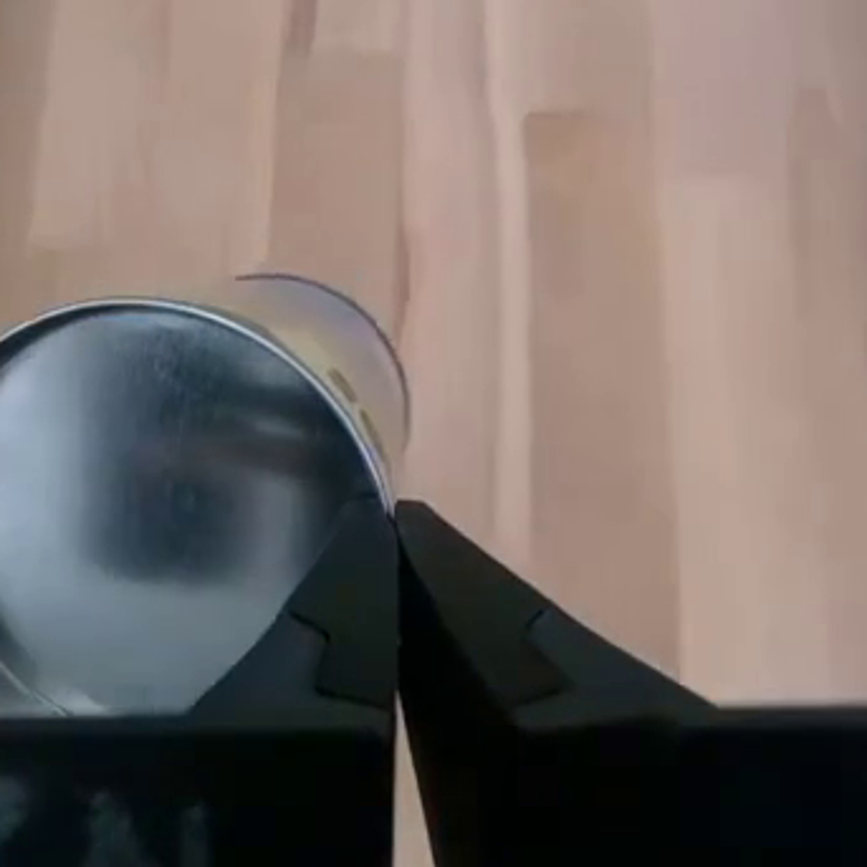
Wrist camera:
Input: Left or right: which way must the jaws travel to line up with the can seen at (150, 504)?
Output: Easy: left.
Input: Say the depth of the can seen at (150, 504). Give it in m.
Output: About 0.116 meters from the camera.
